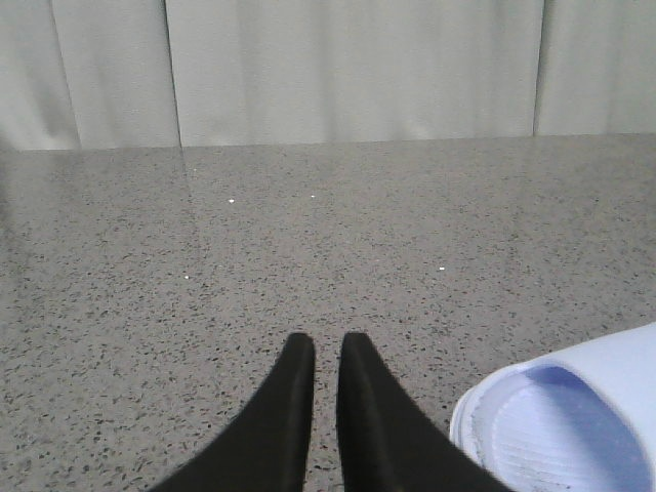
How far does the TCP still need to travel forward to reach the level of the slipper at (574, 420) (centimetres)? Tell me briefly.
5.3 cm or so.
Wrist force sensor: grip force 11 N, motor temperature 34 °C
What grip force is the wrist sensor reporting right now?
The wrist sensor reports a grip force of 11 N.
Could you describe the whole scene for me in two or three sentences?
The view looks across a grey, speckled tabletop toward a pale, curtain-like backdrop. Dark, blurry gripper fingers reach up from the bottom edge, and a white object with a curved opening is partly in view at the lower right. The rest of the surface is mostly bare.
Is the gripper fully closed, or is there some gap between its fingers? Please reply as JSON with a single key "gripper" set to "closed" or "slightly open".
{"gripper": "slightly open"}
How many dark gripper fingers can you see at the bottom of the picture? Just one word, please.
Two
